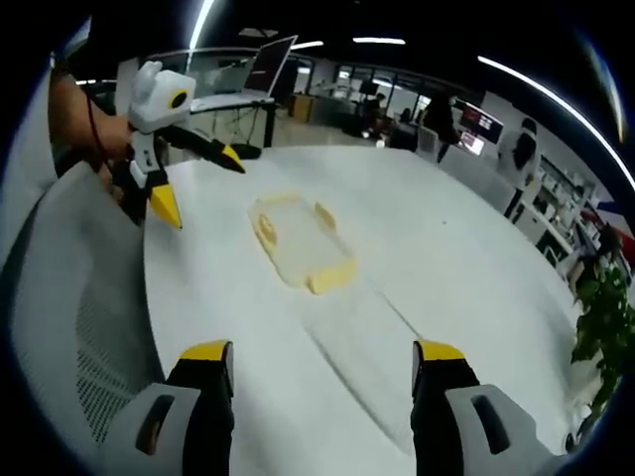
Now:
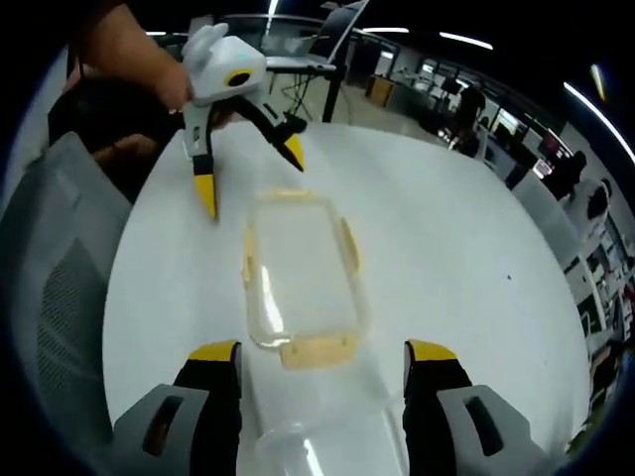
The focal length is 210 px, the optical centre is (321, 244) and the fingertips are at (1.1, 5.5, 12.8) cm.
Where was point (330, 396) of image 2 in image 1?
[348, 301]
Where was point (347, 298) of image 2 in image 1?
[335, 247]
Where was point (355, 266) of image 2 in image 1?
[333, 228]
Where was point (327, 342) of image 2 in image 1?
[334, 273]
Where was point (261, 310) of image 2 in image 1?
[285, 265]
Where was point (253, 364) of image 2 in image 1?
[291, 296]
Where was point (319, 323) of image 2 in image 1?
[324, 264]
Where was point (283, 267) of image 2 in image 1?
[288, 239]
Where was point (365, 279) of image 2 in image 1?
[342, 234]
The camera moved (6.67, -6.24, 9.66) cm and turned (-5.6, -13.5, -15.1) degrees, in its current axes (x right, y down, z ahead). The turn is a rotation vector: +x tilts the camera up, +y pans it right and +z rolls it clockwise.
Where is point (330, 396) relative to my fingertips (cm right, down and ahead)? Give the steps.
Same point in image 1: (348, 301)
Lens distortion: too large to triangulate
Depth ≈ 13.8 cm
Right of the camera ≈ 0.8 cm
Down from the camera ≈ 12.4 cm
Offset = (right, down, depth) - fingertips = (0.8, 12.4, 13.8) - (1.1, 5.5, 12.8) = (-0.3, 6.9, 1.0) cm
Between the fingers? no
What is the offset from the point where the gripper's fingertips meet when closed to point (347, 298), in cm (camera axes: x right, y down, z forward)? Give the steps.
Same point in image 1: (335, 247)
Lens distortion: small
Without the rotation = (335, 247) rotated by (5.6, 13.5, 15.1) degrees = (387, 237)
Disparity in y = 237 - 298 = -61 px
Pixels from centre = 237 - 244 = -7 px
Depth = (focal length * move down - pixels from centre * move ahead) / disparity = (210 * (-6.24) - (-7) * 9.66) / (-61) = (-1310.4 - (-67.62)) / (-61) = -1242.78 / (-61) = 20.4 cm
Right of the camera ≈ 2.6 cm
Down from the camera ≈ 5.5 cm
Offset = (right, down, depth) - fingertips = (2.6, 5.5, 20.4) - (1.1, 5.5, 12.8) = (1.5, 0.0, 7.6) cm
Between the fingers? no
